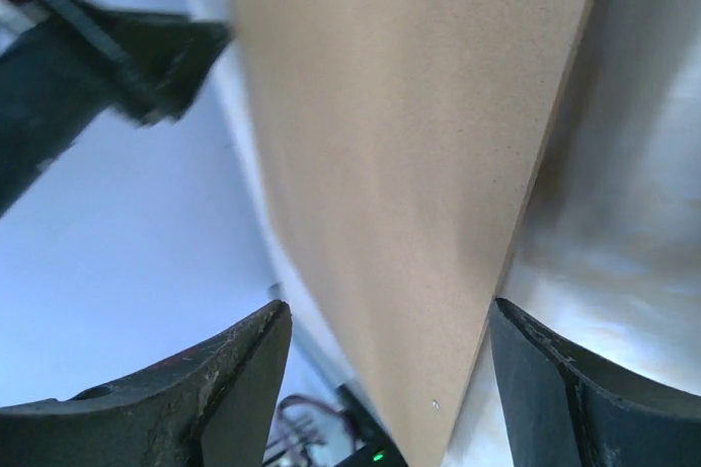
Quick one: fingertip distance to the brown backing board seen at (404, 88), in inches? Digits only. 3.7
